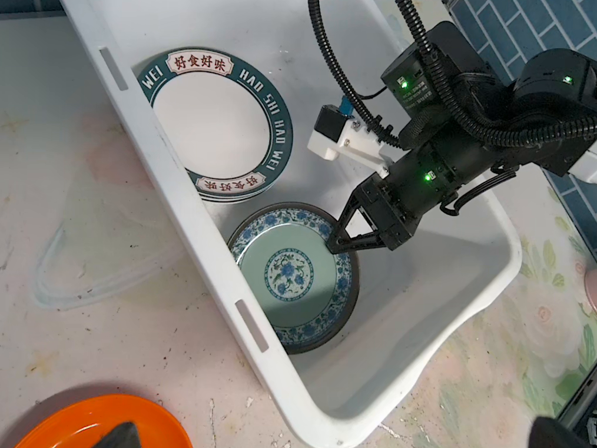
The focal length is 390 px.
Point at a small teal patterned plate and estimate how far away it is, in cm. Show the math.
Position in the image: (302, 282)
Edges: (267, 208), (337, 332)
Span in the image = √((337 - 267)² + (332 - 208)²) = 142 px
Actual span ≈ 14.4 cm
Depth = focal length · actual span / span in the image = 390 · 14.4 / 142 = 39.5 cm
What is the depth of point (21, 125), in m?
0.394
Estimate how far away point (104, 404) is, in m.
0.331
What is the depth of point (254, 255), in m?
0.426
